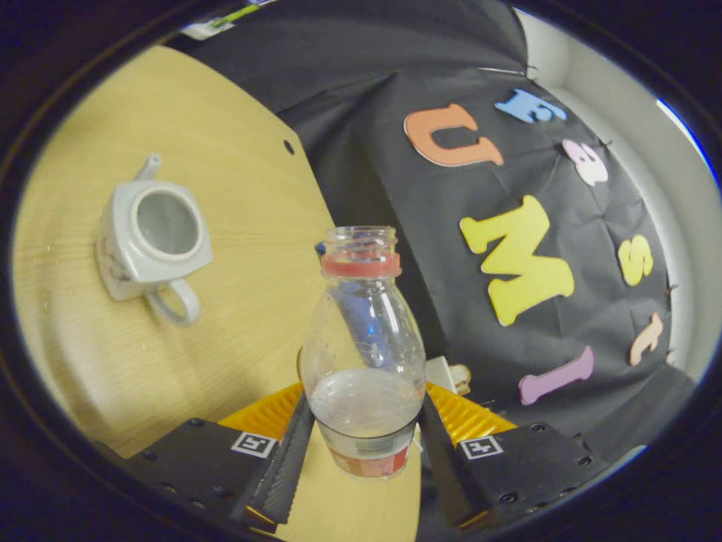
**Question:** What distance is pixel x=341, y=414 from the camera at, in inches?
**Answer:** It's roughly 3.7 inches from the lens.

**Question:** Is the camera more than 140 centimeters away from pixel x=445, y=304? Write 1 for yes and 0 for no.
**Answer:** 0

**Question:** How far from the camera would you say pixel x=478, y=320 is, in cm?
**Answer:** 60.8 centimeters, roughly.

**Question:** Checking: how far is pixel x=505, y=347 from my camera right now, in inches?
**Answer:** About 22.7 inches from the camera.

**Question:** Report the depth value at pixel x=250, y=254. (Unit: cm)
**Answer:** The depth is 30.3 centimeters.

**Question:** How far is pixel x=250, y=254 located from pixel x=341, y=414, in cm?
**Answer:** Somewhere around 27.2 centimeters.

